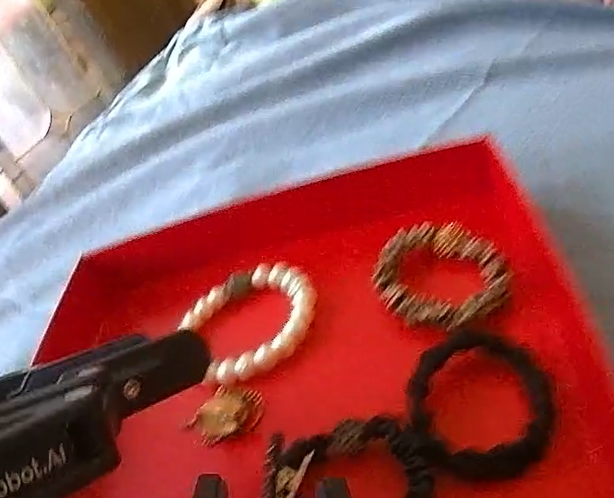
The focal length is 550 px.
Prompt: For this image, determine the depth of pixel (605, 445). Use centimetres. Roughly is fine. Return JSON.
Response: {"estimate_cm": 14}

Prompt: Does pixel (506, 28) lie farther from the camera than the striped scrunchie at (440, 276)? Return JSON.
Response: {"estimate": true}

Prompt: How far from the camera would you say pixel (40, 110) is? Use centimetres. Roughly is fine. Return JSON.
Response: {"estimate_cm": 92}

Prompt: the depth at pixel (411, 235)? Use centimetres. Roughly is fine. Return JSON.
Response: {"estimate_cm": 25}

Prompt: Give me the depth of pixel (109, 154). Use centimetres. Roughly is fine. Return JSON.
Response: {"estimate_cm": 48}

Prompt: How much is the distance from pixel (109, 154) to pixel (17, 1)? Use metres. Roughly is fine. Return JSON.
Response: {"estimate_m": 0.64}

